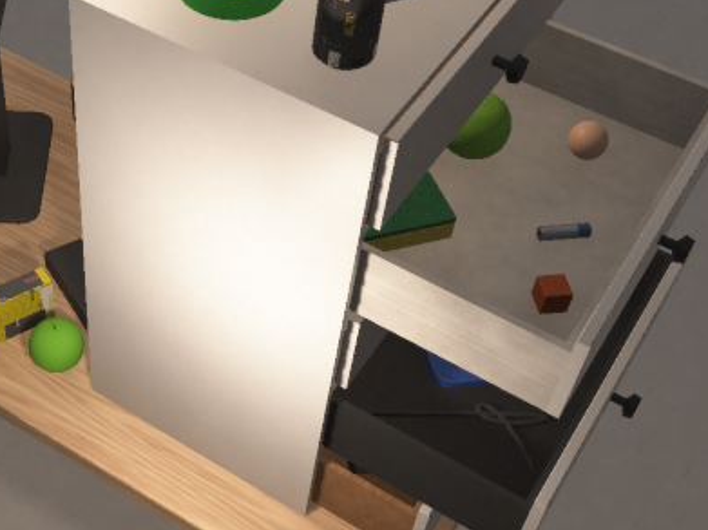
- the battery at (564, 232) observed depth (metres): 1.23
- depth separation the point at (384, 181) to the point at (6, 167) (metres): 0.67
- distance from camera to the point at (692, 351) (metres): 2.64
- the point at (392, 344) distance from viewpoint (metres): 1.43
- camera-to-point at (113, 333) distance (metres): 1.37
